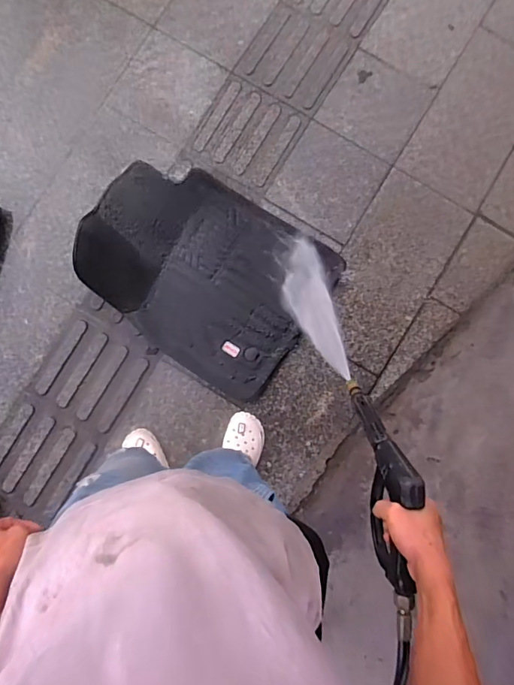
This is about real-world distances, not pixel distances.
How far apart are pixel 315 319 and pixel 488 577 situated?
3.054 ft

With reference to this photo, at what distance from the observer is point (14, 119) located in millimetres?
1487

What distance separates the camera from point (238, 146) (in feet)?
4.847

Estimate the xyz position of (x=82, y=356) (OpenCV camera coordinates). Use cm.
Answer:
(-54.4, 4.3, 143.9)

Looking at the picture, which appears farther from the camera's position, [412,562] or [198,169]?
[198,169]

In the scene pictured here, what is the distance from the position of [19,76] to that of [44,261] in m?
0.606

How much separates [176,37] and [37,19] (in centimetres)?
45.7

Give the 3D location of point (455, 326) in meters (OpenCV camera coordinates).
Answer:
(0.608, -0.049, 1.413)

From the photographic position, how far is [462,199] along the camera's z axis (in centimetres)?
145.0

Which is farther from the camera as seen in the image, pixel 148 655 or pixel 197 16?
pixel 197 16

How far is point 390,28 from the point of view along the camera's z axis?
152.3 centimetres

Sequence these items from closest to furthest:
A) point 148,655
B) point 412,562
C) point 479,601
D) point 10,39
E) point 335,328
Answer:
point 148,655
point 412,562
point 335,328
point 479,601
point 10,39

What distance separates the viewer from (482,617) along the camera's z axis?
4.287ft

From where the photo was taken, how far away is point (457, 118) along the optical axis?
146.8 cm

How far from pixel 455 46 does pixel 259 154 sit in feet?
2.442

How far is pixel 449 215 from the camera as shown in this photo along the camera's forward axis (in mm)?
1451

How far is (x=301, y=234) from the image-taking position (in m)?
1.415

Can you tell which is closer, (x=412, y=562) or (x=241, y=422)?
(x=412, y=562)

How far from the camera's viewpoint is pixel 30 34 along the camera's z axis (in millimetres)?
1503

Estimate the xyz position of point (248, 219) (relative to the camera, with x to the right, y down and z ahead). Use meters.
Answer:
(-0.027, -0.384, 1.446)

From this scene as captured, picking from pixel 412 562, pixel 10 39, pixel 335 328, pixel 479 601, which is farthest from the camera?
pixel 10 39

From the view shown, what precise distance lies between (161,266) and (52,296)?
1.177 ft

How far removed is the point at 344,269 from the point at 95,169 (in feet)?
2.800
